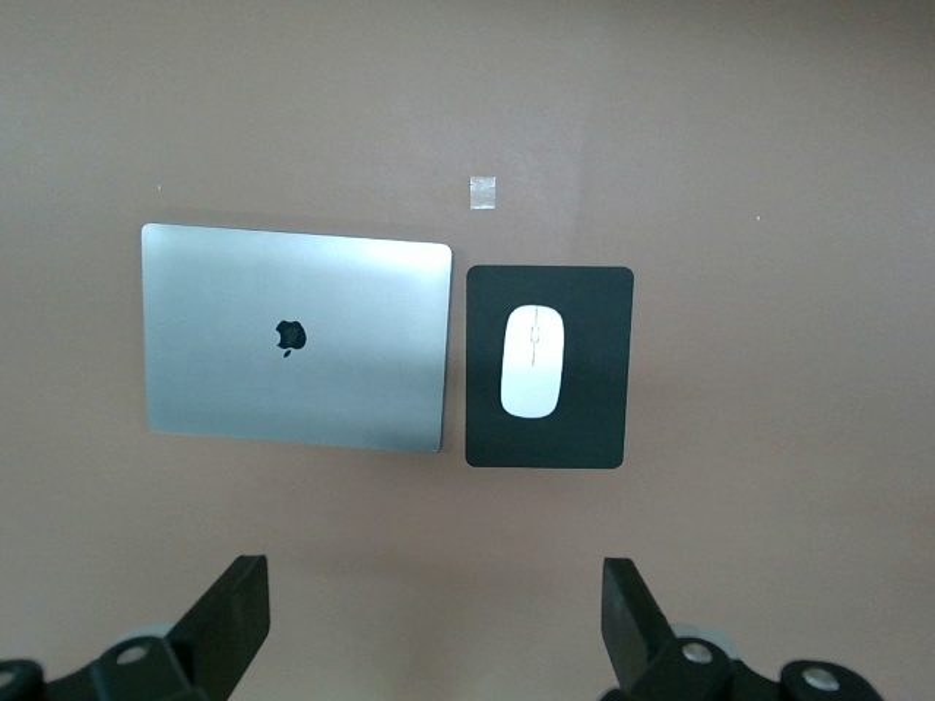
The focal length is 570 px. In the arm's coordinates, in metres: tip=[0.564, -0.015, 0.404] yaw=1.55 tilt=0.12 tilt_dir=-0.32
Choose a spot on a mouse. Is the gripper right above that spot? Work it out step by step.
Mouse: pixel (533, 336)
Where the gripper would land: (476, 335)
Gap right in the image ≈ 0.057 m
Gap up in the image ≈ -0.002 m
Image right, in the arm's axes = (cos(yaw), sin(yaw)) = (cos(1.55), sin(1.55)) = (0.021, 1.000)
Image up, in the arm's axes = (-sin(yaw), cos(yaw)) = (-1.000, 0.021)
Move = gap right · image right + gap up · image up = 0.057 · (0.021, 1.000) + (-0.002) · (-1.000, 0.021) = (0.003, 0.057) m
Goal = tip + move = (0.564, -0.015) + (0.003, 0.057) = (0.567, 0.042) m
Length of the move = √(0.003² + 0.057²) = 0.057 m
Lined up (within 0.02 m)? 0.057 ≥ 0.02, so no
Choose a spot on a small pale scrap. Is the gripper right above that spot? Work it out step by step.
Small pale scrap: pixel (482, 183)
Where the gripper would land: (476, 335)
Gap right in the image ≈ 0.008 m
Gap up in the image ≈ 0.147 m
Image right, in the arm's axes = (cos(yaw), sin(yaw)) = (cos(1.55), sin(1.55)) = (0.021, 1.000)
Image up, in the arm's axes = (-sin(yaw), cos(yaw)) = (-1.000, 0.021)
Move = gap right · image right + gap up · image up = 0.008 · (0.021, 1.000) + 0.147 · (-1.000, 0.021) = (-0.147, 0.011) m
Goal = tip + move = (0.564, -0.015) + (-0.147, 0.011) = (0.417, -0.004) m
Length of the move = √((-0.147)² + 0.011²) = 0.147 m
Lined up (within 0.02 m)? 0.147 ≥ 0.02, so no
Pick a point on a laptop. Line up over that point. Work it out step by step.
Laptop: pixel (287, 336)
Where the gripper would land: (476, 335)
Gap right in the image ≈ -0.189 m
Gap up in the image ≈ 0.003 m
Image right, in the arm's axes = (cos(yaw), sin(yaw)) = (cos(1.55), sin(1.55)) = (0.021, 1.000)
Image up, in the arm's axes = (-sin(yaw), cos(yaw)) = (-1.000, 0.021)
Move = gap right · image right + gap up · image up = -0.189 · (0.021, 1.000) + 0.003 · (-1.000, 0.021) = (-0.007, -0.189) m
Goal = tip + move = (0.564, -0.015) + (-0.007, -0.189) = (0.557, -0.204) m
Length of the move = √((-0.007)² + (-0.189)²) = 0.189 m
Lined up before the move (within 0.02 m)? 0.189 ≥ 0.02, so no
